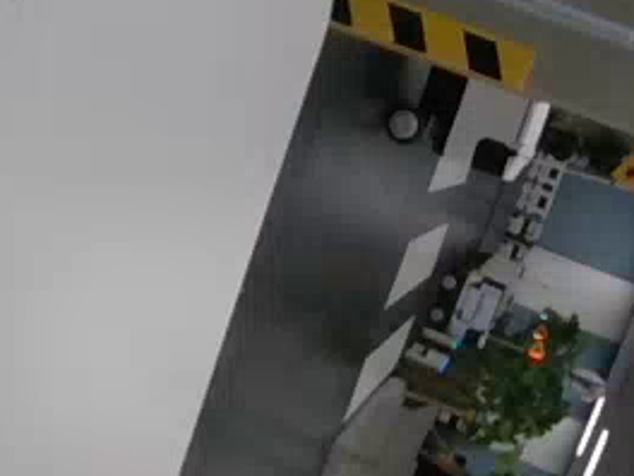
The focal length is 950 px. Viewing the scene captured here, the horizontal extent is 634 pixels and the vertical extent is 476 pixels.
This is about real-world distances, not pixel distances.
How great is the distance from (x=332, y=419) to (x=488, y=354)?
363.7 cm

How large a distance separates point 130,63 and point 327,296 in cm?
461.7

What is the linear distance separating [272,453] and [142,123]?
488.4cm

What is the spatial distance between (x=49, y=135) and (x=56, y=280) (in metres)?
0.08

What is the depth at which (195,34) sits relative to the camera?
1.535 ft

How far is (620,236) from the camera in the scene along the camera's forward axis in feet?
47.86

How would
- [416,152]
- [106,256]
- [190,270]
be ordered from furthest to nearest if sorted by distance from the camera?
1. [416,152]
2. [190,270]
3. [106,256]

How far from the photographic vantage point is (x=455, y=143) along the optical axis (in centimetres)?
456.4

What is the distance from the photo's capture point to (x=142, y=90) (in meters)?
0.44

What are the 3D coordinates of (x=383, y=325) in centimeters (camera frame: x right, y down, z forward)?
(50.8, 66.0, 709.5)

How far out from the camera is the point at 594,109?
2.08m

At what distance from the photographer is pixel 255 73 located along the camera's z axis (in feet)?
1.83

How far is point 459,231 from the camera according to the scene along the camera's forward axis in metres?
9.55

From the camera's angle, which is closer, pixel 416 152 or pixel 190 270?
pixel 190 270

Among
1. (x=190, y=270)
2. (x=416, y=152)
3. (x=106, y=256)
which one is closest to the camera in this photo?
(x=106, y=256)

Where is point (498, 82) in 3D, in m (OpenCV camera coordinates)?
(0.422, -0.359, 2.163)

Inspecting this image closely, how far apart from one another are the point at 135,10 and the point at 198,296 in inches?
9.55

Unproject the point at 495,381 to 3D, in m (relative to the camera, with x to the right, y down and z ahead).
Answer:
(1.833, 1.457, 9.505)

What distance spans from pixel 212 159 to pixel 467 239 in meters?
10.25

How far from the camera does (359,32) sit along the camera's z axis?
2.28 m

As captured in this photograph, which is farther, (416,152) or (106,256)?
(416,152)

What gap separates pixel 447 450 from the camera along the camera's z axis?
38.034 feet
